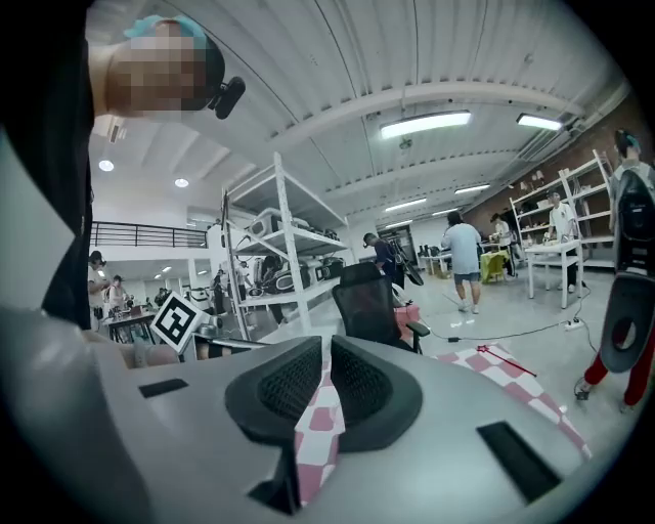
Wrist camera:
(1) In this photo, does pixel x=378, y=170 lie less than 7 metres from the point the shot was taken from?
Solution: Yep.
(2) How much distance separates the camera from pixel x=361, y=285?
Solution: 1.31 metres.
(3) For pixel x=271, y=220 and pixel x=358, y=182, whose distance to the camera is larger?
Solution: Pixel x=358, y=182.
